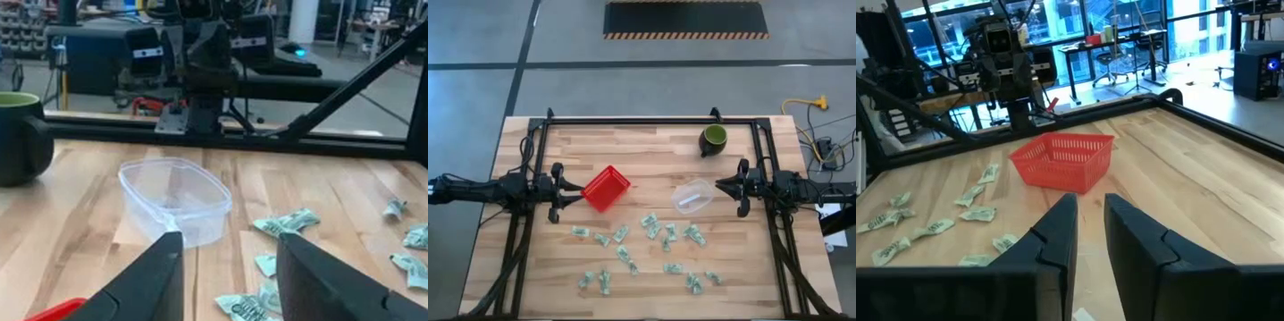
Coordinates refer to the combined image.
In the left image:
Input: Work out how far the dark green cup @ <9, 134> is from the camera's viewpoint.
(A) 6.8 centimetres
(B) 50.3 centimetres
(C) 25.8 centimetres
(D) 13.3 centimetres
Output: (B) 50.3 centimetres
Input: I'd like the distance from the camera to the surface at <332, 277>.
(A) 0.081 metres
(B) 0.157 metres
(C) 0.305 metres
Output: (A) 0.081 metres
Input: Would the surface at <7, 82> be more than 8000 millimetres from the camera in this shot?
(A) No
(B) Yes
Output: (A) No
